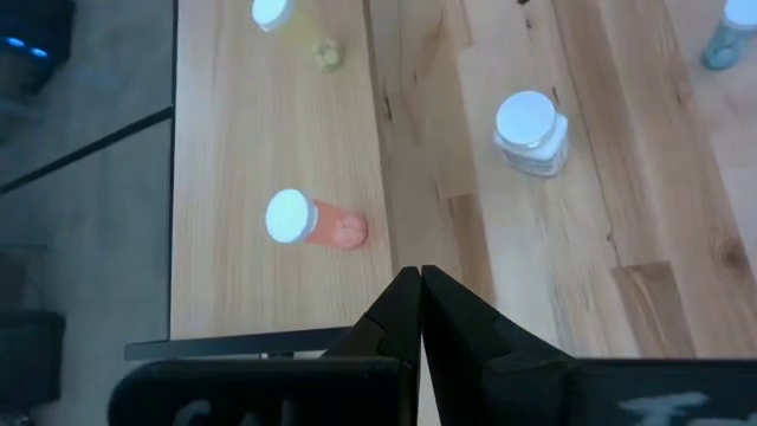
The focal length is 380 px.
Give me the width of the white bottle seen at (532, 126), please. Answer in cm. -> 5.2 centimetres
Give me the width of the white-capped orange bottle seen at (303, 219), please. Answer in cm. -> 2.1 centimetres
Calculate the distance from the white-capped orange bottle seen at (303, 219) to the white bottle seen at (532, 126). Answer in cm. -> 17.5 centimetres
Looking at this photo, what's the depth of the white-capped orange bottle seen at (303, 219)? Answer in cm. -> 18.0 centimetres
